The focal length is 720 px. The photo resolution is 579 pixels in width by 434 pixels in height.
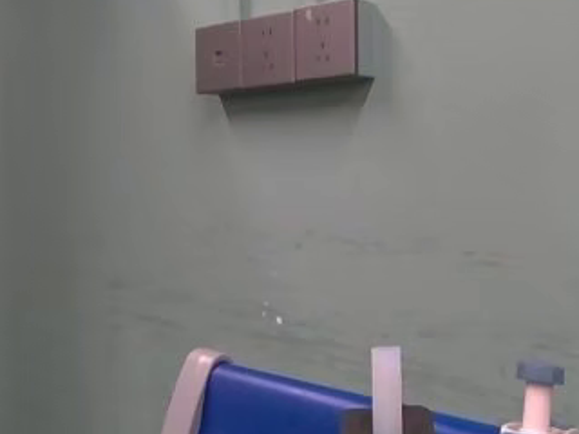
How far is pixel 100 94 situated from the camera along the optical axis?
1.16m

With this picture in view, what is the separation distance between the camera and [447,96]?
0.73 meters

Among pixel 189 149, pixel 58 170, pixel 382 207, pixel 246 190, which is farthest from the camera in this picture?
pixel 58 170

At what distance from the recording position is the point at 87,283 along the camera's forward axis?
3.922 feet

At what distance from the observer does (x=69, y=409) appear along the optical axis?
124.4cm

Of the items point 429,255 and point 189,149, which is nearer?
point 429,255

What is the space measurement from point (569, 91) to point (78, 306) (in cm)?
87.7

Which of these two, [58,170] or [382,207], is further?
[58,170]

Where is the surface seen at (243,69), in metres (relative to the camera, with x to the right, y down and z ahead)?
(-0.056, -0.184, 0.884)

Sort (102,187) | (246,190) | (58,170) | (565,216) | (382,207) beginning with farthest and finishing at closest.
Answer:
(58,170), (102,187), (246,190), (382,207), (565,216)

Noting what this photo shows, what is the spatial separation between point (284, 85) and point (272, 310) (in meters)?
0.28

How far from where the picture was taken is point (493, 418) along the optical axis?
2.340ft

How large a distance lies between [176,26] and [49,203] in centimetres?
43.0

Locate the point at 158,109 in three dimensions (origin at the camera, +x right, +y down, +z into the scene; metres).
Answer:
(-0.192, -0.160, 1.060)

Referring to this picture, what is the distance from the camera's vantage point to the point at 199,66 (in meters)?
0.94

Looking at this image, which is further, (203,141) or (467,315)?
(203,141)

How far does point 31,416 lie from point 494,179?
3.283ft

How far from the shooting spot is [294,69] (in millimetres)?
828

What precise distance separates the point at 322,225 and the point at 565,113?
31.9 centimetres

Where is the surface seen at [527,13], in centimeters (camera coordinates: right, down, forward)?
(23.2, -19.9, 66.9)

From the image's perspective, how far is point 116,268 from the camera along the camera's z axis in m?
1.14

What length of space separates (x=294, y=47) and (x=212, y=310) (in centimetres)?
38.1

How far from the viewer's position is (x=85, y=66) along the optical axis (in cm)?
118.2
